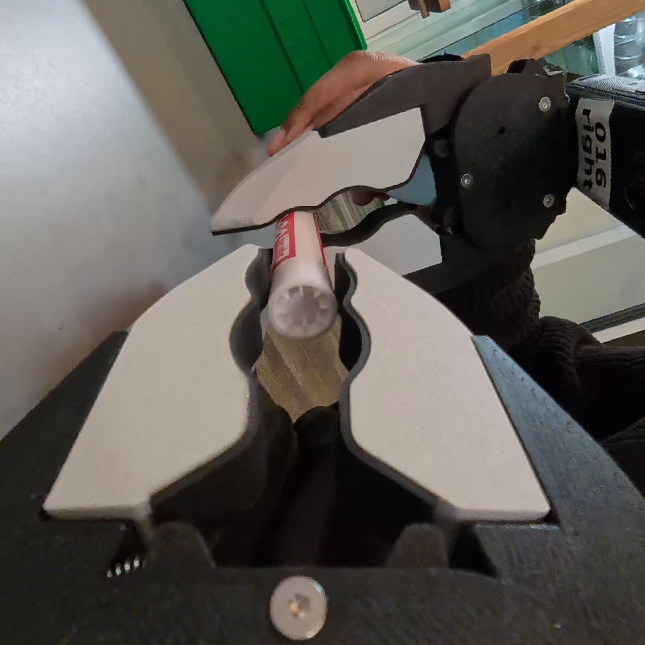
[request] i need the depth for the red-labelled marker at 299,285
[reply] Estimated at 12.2 centimeters.
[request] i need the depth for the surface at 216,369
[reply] Estimated at 8.6 centimeters.
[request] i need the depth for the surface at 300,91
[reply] Estimated at 34.0 centimeters.
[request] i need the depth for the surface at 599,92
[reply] Estimated at 17.1 centimeters.
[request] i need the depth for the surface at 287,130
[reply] Estimated at 21.5 centimeters.
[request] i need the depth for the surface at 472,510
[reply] Estimated at 6.7 centimeters.
